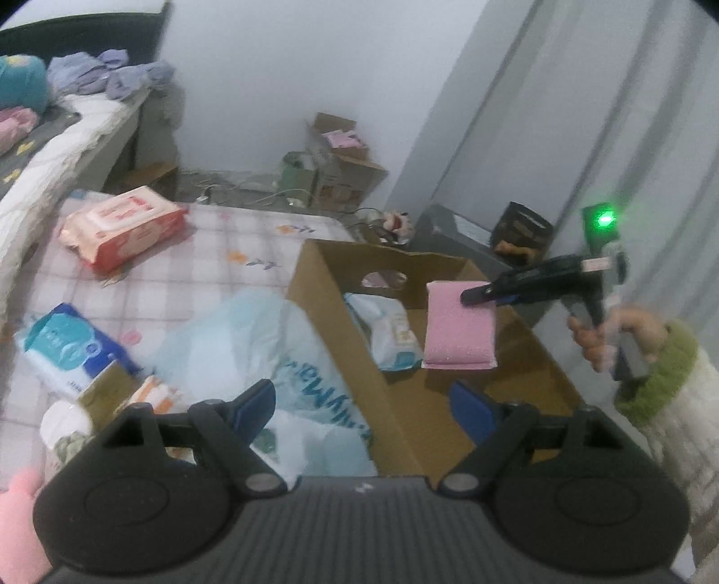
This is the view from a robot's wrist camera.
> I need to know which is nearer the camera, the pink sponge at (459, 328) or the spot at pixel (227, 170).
the pink sponge at (459, 328)
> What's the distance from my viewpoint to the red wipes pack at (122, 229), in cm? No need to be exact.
approximately 35 cm
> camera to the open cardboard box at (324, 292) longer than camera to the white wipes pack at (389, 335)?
no
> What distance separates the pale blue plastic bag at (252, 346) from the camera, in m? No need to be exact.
approximately 0.24 m
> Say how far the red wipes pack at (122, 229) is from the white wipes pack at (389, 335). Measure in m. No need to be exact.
approximately 0.39 m
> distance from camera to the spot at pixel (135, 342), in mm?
approximately 307 mm
